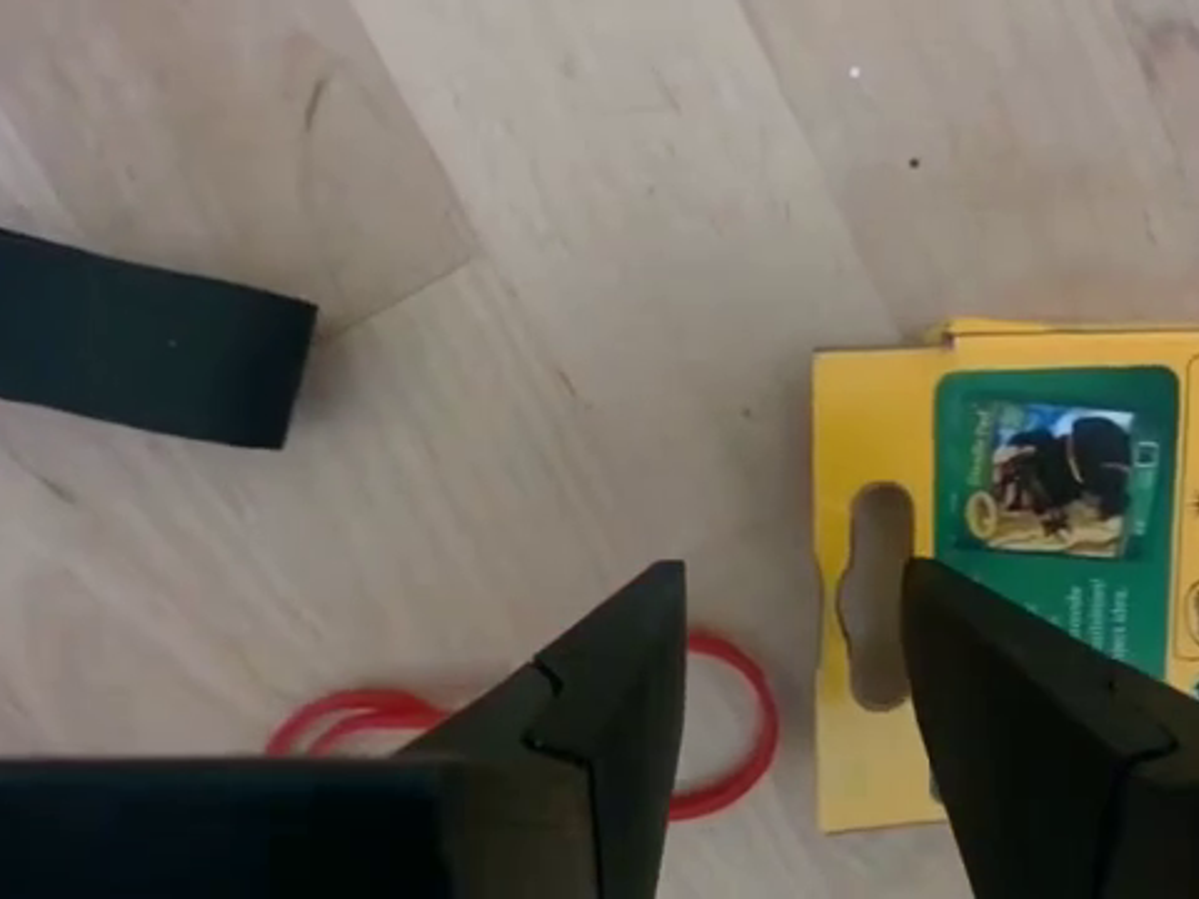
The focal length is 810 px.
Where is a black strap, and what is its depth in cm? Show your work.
Pixel: (98, 325)
Endpoints: (84, 416), (114, 259)
Apparent span = sqrt((114 - 84)^2 + (416 - 259)^2) = 160 px
True span ≈ 2.0 cm
Depth = focal length * true span / apparent span = 810 * 2.0 / 160 = 10.1 cm
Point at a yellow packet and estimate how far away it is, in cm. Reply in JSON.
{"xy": [1160, 575], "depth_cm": 11.0}
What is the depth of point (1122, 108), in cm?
11.3
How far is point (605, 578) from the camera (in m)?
0.120
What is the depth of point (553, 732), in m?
0.061
